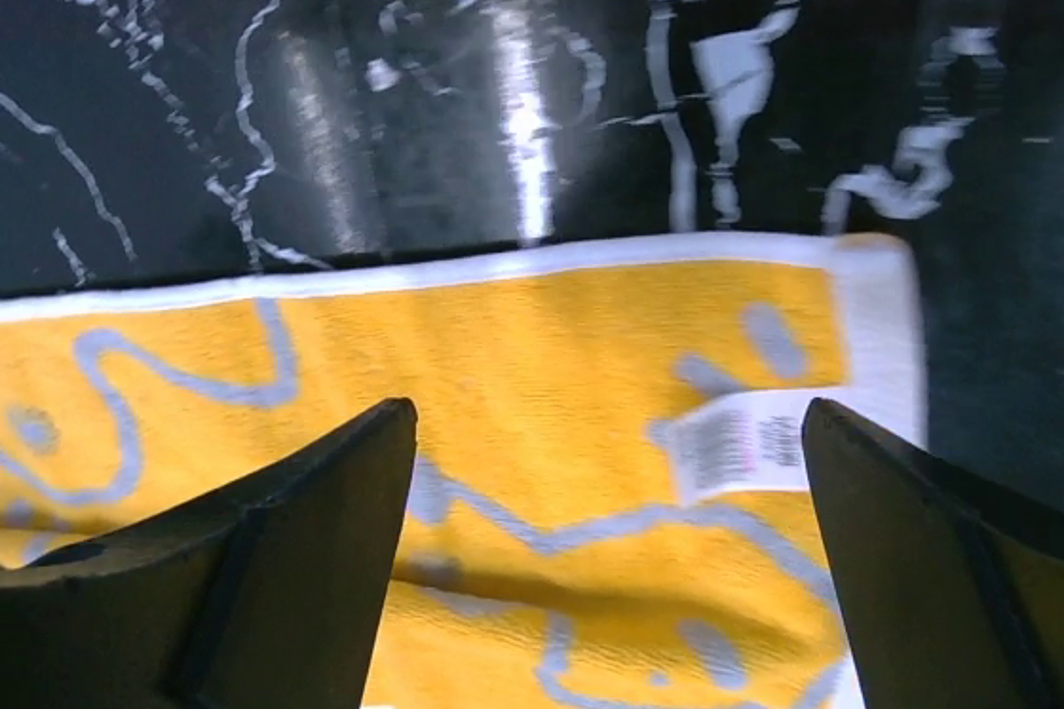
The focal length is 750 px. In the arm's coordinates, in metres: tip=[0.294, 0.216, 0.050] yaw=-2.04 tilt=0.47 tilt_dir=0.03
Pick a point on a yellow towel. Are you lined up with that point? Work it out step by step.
Yellow towel: at (580, 618)
Going straight down, the gripper lands at: (646, 332)
Error right in the image ≈ -0.018 m
Error up in the image ≈ -0.095 m
Image right, in the arm's axes = (cos(yaw), sin(yaw)) = (cos(-2.04), sin(-2.04)) = (-0.452, -0.892)
Image up, in the arm's axes = (-sin(yaw), cos(yaw)) = (0.892, -0.452)
Move = error right × image right + error up × image up = -0.018 × (-0.452, -0.892) + (-0.095) × (0.892, -0.452) = (-0.077, 0.059) m
Target = tip + move = (0.294, 0.216) + (-0.077, 0.059) = (0.217, 0.275) m
Distance to move = √((-0.077)² + 0.059²) = 0.097 m
Lined up (within 0.02 m)? 0.097 ≥ 0.02, so no
